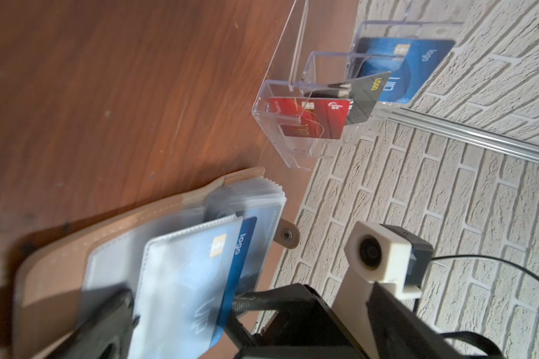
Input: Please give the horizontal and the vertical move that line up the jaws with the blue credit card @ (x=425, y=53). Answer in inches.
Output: 4.4 right and 3.0 up
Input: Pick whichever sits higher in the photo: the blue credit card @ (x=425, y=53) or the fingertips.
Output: the blue credit card @ (x=425, y=53)
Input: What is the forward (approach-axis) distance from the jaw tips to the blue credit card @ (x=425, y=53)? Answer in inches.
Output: 4.1
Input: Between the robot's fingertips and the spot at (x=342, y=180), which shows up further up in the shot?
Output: the spot at (x=342, y=180)
